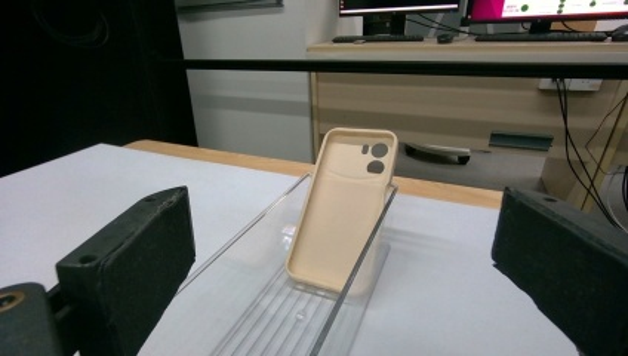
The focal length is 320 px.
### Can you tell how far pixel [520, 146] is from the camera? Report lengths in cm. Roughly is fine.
Maybe 129 cm.

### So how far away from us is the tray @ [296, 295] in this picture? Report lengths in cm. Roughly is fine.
The camera is 28 cm from the tray @ [296, 295].

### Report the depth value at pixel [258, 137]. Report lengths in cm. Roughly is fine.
It's roughly 179 cm from the lens.

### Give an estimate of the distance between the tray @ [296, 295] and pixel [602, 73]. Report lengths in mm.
Roughly 1032 mm in a straight line.

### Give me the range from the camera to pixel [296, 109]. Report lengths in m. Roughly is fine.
Around 1.61 m.

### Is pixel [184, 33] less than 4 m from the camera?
Yep.

